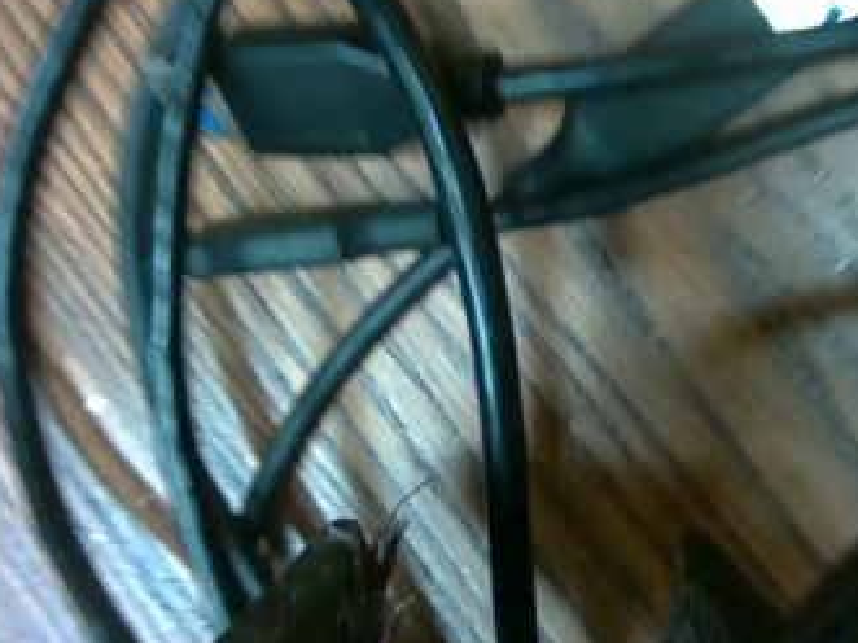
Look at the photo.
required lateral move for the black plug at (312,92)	Left.
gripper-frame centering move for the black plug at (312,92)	0.027 meters to the left; 0.047 meters up.
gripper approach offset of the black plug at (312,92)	0.028 meters.
